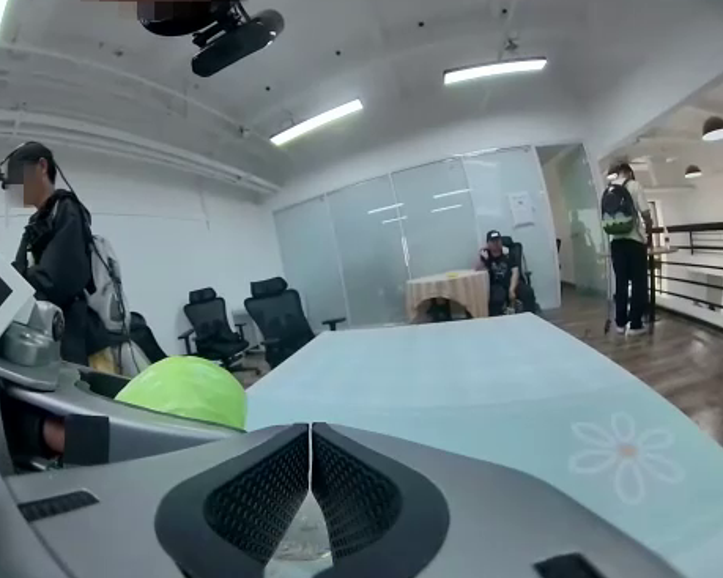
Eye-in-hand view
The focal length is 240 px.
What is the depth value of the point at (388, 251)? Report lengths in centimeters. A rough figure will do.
Looks like 354 cm.
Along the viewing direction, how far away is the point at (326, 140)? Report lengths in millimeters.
Estimated at 3527 mm.
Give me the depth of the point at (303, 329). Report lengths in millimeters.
1892 mm from the camera.
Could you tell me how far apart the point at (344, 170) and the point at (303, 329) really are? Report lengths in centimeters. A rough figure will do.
Just about 276 cm.
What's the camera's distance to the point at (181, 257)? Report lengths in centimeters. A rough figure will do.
Close to 236 cm.
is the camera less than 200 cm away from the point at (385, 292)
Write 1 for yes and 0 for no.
0
